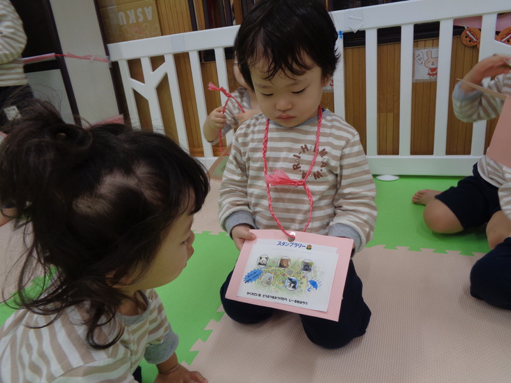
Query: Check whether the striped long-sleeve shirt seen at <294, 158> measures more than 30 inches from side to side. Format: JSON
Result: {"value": false}
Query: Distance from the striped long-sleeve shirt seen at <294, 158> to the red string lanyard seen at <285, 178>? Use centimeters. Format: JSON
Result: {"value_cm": 6}
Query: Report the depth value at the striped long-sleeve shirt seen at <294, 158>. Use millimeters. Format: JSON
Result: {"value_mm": 988}
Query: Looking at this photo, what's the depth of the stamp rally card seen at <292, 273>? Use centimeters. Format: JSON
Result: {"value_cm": 90}
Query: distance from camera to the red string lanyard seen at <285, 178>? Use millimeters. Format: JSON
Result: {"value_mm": 944}
